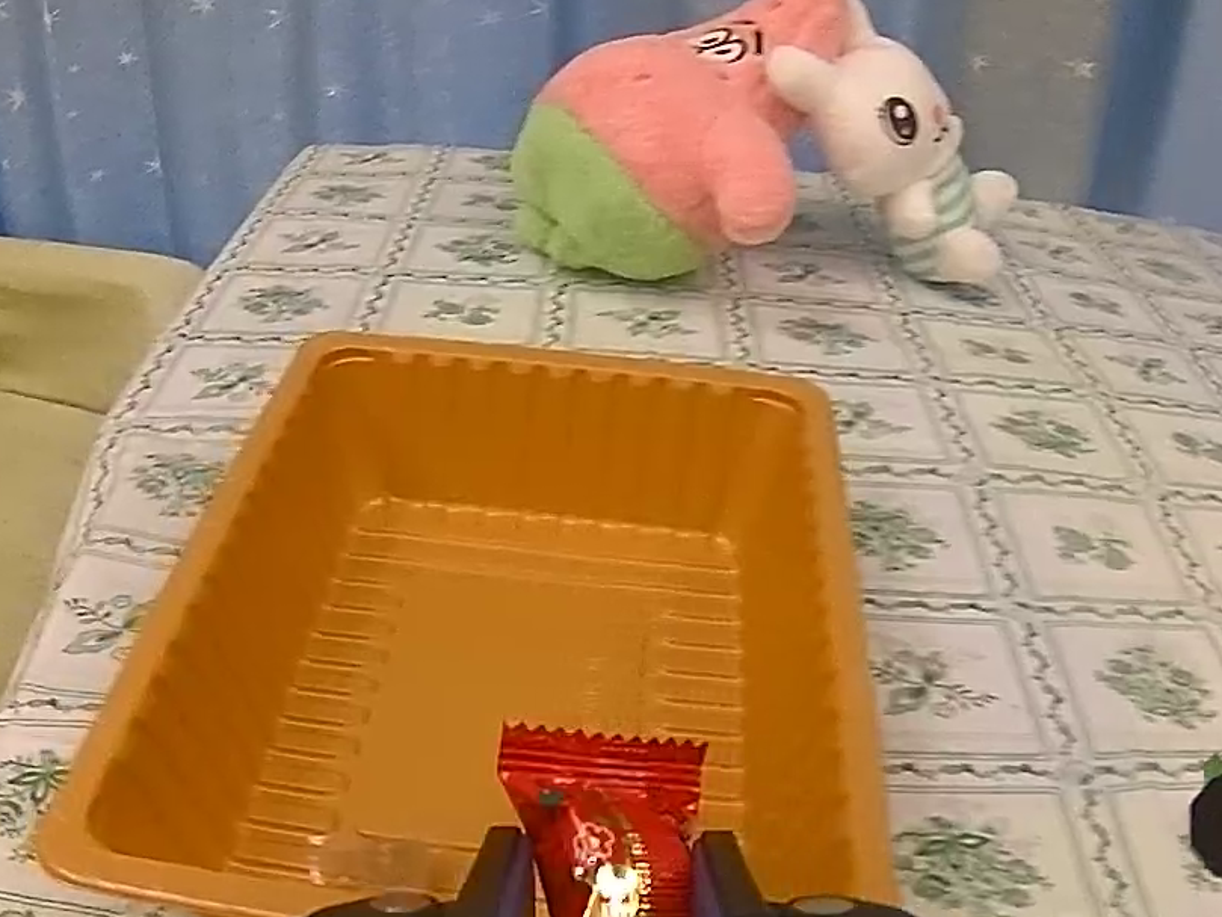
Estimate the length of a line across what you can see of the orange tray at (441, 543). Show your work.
True span ≈ 22.0 cm
Edge pixels: (137, 648), (857, 600)
Span in the image = √((857 − 137)² + (648 − 600)²) = 722 px
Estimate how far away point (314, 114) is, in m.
1.020
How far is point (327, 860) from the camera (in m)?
0.324
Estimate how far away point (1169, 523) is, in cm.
50.5
